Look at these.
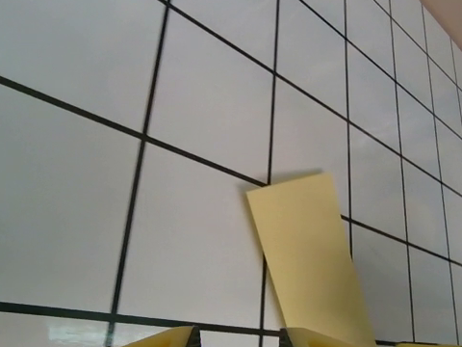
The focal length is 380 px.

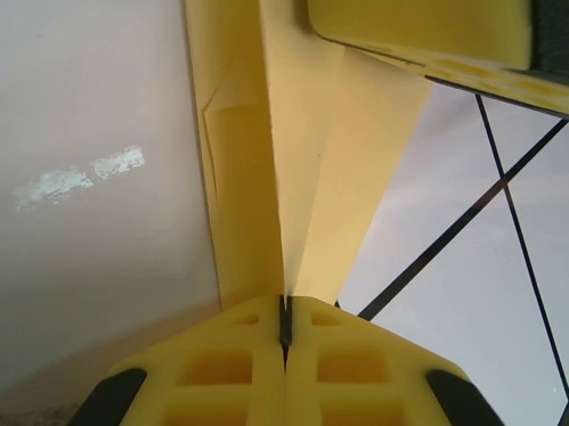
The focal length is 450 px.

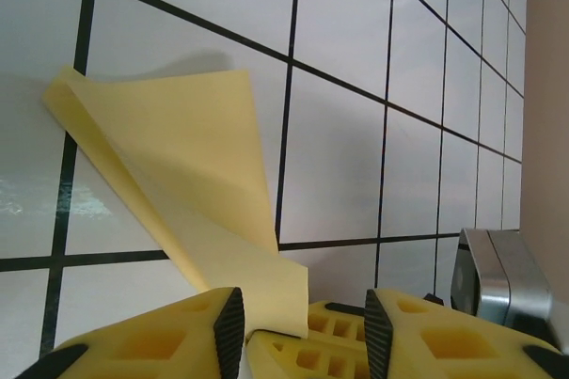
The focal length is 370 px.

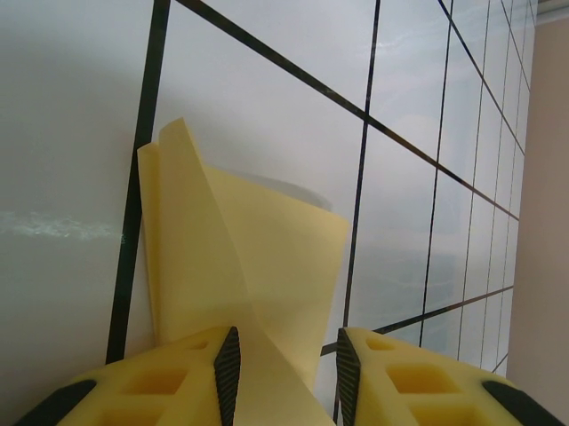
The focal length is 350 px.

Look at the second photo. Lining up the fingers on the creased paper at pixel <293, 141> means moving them 0.1 inches right and 1.3 inches up.
